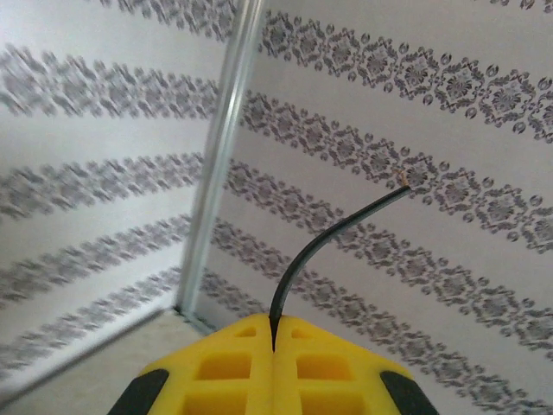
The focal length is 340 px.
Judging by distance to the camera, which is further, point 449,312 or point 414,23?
point 449,312

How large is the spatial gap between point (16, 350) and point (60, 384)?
9.9cm

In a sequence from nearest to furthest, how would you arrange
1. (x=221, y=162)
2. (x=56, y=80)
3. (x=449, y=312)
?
(x=56, y=80)
(x=449, y=312)
(x=221, y=162)

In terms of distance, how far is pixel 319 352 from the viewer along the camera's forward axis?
0.235ft

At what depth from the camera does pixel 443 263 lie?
518mm

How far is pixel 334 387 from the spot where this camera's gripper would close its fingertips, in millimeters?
36

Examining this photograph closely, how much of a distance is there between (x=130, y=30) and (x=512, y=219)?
56.8 centimetres

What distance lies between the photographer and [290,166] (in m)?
0.61

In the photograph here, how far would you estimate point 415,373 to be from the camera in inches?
22.79

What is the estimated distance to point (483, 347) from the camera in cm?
51.4

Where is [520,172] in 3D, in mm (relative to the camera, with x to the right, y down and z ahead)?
(330, -50, 444)

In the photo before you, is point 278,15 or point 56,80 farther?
point 278,15

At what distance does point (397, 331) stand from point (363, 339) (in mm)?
65

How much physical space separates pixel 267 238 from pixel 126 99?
0.35 meters

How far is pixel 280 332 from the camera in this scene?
0.08 metres

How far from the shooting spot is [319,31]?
53.7 cm

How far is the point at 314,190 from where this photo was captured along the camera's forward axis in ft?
1.97

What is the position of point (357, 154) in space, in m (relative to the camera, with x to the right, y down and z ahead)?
(0.140, -0.090, 0.549)

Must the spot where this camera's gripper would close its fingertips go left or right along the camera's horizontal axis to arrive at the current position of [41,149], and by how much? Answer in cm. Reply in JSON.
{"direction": "left", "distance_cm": 28.0}

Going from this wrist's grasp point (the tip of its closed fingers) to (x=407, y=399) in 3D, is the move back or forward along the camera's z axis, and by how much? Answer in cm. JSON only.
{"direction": "back", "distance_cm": 3.8}

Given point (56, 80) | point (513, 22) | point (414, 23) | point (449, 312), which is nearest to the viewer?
point (56, 80)

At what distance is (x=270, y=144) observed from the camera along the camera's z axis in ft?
2.05

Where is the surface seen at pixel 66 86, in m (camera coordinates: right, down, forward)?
(-0.243, -0.148, 0.400)

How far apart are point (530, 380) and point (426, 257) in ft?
0.74

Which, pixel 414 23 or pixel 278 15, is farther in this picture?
pixel 278 15

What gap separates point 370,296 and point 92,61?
1.783ft

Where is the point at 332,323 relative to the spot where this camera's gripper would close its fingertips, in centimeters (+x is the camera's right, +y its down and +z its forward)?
(11.6, 18.0, 54.8)
